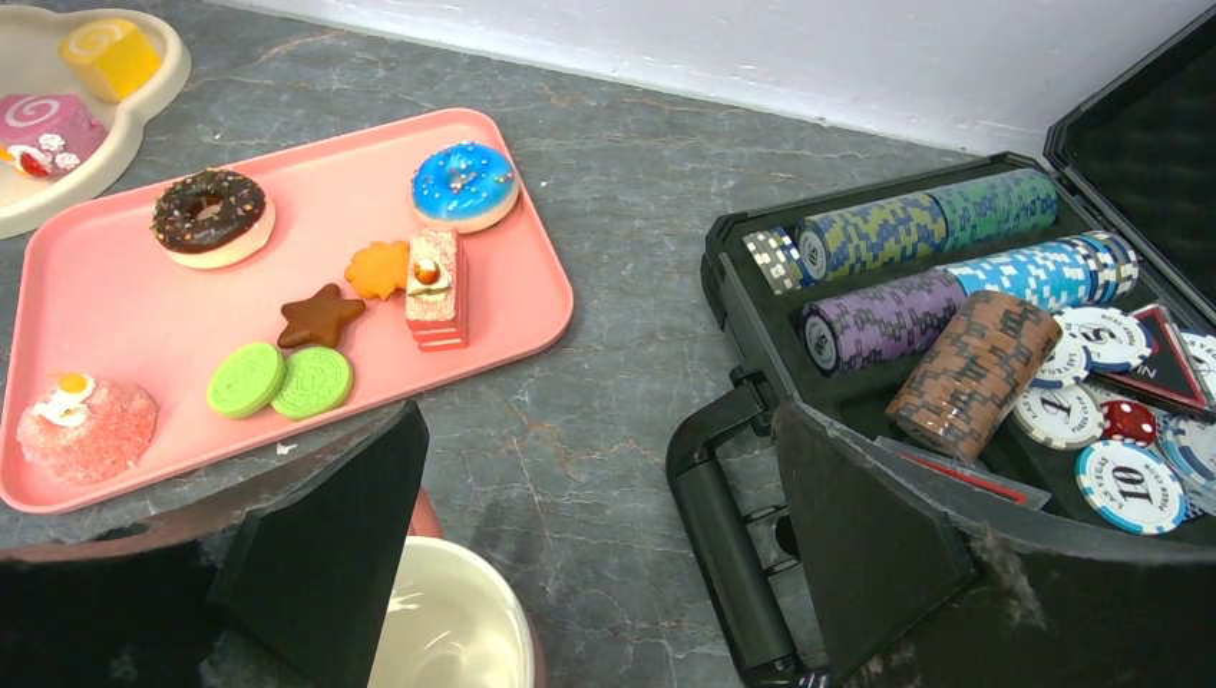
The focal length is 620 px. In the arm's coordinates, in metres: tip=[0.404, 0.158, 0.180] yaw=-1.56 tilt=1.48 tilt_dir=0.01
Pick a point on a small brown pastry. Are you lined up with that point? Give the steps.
Small brown pastry: at (319, 316)
Going straight down, the gripper lands at: (601, 583)
Gap right in the image ≈ -0.162 m
Gap up in the image ≈ 0.143 m
Image right, in the arm's axes = (cos(yaw), sin(yaw)) = (cos(-1.56), sin(-1.56)) = (0.011, -1.000)
Image up, in the arm's axes = (-sin(yaw), cos(yaw)) = (1.000, 0.011)
Move = gap right × image right + gap up × image up = -0.162 × (0.011, -1.000) + 0.143 × (1.000, 0.011) = (0.141, 0.164) m
Target = tip + move = (0.404, 0.158) + (0.141, 0.164) = (0.545, 0.322) m
Distance to move = √(0.141² + 0.164²) = 0.216 m
Lined up (within 0.02 m)? 0.216 ≥ 0.02, so no
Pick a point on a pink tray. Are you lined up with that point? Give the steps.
Pink tray: at (99, 278)
Going straight down, the gripper lands at: (601, 583)
Gap right in the image ≈ -0.315 m
Gap up in the image ≈ 0.179 m
Image right, in the arm's axes = (cos(yaw), sin(yaw)) = (cos(-1.56), sin(-1.56)) = (0.011, -1.000)
Image up, in the arm's axes = (-sin(yaw), cos(yaw)) = (1.000, 0.011)
Move = gap right × image right + gap up × image up = -0.315 × (0.011, -1.000) + 0.179 × (1.000, 0.011) = (0.176, 0.317) m
Target = tip + move = (0.404, 0.158) + (0.176, 0.317) = (0.580, 0.475) m
Distance to move = √(0.176² + 0.317²) = 0.363 m
Lined up (within 0.02 m)? 0.363 ≥ 0.02, so no
